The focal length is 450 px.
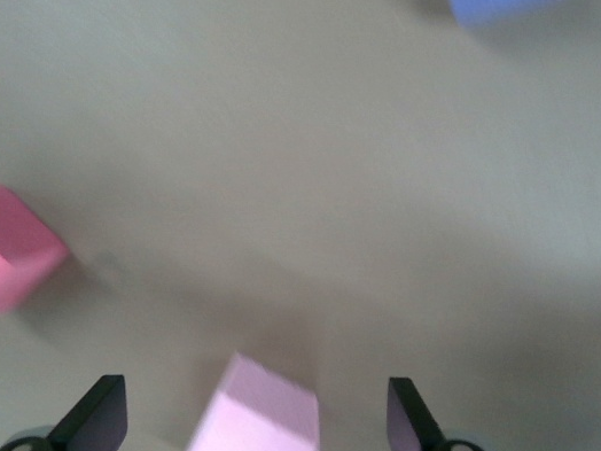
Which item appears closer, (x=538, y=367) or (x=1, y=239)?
(x=1, y=239)

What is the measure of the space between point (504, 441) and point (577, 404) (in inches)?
2.05

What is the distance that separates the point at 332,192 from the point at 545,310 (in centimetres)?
15.4

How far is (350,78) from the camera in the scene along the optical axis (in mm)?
272

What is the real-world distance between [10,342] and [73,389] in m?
0.054

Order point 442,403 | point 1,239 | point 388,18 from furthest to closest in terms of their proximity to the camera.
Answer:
point 442,403 > point 388,18 > point 1,239

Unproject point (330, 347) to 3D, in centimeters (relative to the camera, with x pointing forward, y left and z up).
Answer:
(28.9, -2.0, -7.9)

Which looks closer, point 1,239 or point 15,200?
point 1,239

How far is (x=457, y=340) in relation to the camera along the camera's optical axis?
287mm

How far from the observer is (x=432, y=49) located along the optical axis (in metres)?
0.270

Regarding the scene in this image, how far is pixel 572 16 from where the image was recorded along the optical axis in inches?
10.46

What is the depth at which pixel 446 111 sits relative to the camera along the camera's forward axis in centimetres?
27.3

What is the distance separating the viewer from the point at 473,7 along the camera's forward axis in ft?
0.804

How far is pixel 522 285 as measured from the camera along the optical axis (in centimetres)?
28.2

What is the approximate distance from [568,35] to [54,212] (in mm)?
336

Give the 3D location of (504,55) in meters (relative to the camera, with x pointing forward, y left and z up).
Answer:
(0.269, -0.121, 0.101)

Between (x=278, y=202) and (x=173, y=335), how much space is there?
113mm

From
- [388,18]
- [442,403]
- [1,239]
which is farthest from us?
[442,403]

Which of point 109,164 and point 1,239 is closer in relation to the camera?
point 1,239

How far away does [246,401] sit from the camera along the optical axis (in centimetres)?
23.8

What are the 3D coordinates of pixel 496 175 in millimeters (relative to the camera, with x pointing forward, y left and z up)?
(276, -119, 31)

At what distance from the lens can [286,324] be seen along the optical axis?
0.946 ft

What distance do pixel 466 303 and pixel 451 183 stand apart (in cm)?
7.7
